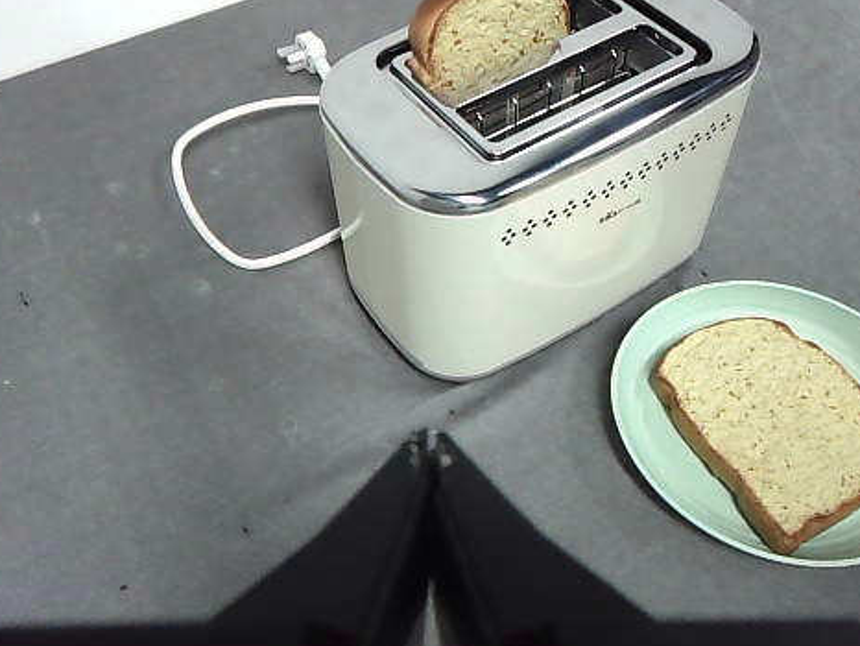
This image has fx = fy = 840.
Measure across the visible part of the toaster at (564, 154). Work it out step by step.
Physical size ≈ 25.2 cm
Edge pixels: (341, 224), (748, 97)
Size in pixels = √((748 - 341)² + (224 - 97)²) = 426 px
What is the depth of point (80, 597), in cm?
47.8
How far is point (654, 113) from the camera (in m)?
0.451
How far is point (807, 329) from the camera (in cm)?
56.3
